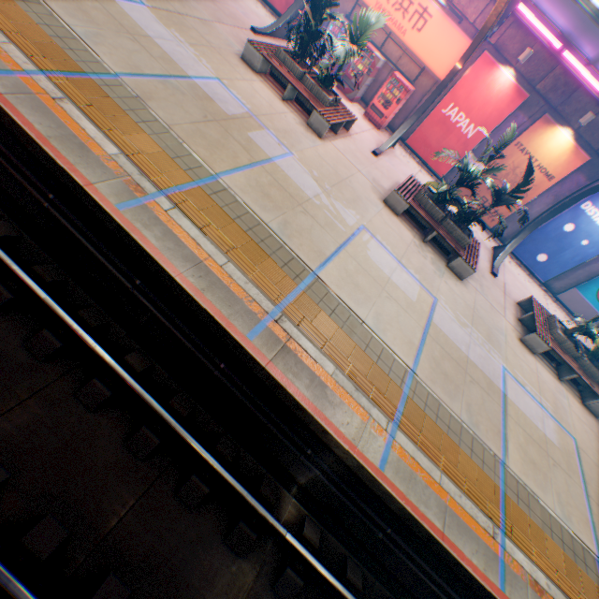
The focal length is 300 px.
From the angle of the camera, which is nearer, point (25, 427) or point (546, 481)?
point (25, 427)

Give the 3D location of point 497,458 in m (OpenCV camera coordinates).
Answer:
(4.38, 3.51, 6.62)

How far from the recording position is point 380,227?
9367 mm

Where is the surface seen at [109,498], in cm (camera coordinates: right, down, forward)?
(-249, 262, 394)

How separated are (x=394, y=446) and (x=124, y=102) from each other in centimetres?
854

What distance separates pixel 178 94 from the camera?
7293 mm

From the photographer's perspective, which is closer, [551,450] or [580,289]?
[551,450]

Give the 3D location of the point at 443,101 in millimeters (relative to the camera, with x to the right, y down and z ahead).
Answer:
(6569, -9052, 13695)

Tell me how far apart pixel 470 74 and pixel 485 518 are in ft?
52.4

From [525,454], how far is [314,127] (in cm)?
1126

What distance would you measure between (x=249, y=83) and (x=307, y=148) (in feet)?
9.49

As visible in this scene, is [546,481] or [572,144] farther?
[572,144]

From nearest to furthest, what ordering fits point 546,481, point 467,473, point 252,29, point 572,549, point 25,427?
point 25,427
point 467,473
point 572,549
point 546,481
point 252,29

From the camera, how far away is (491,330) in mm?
9805

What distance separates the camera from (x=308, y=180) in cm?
851

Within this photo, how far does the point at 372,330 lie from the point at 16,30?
9016 mm

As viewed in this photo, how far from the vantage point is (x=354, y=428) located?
5.04 meters

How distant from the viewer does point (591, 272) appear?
14.3 m

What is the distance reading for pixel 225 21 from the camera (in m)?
11.4

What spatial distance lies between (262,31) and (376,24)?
5.87 meters

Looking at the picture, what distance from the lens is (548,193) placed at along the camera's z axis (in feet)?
44.7

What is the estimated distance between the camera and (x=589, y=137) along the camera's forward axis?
39.7 feet

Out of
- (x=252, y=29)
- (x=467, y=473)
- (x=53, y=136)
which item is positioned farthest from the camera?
(x=252, y=29)
